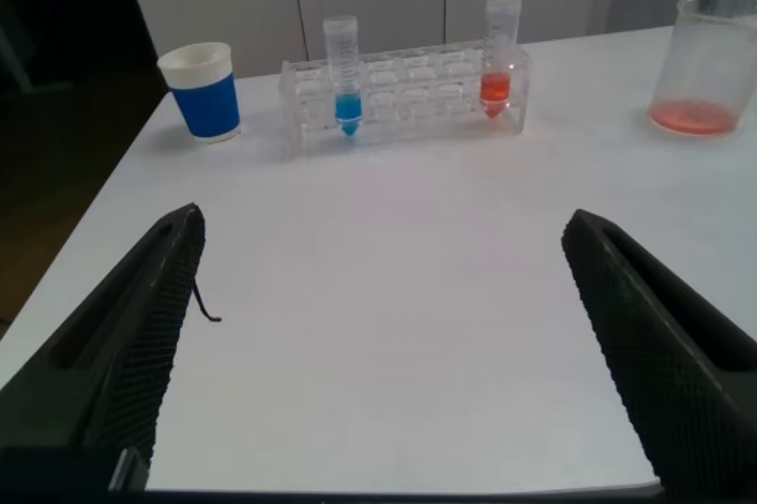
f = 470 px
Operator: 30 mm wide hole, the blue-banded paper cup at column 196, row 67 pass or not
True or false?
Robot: false
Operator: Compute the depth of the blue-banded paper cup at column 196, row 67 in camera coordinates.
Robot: roughly 471 mm
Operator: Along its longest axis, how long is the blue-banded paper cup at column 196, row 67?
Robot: roughly 110 mm
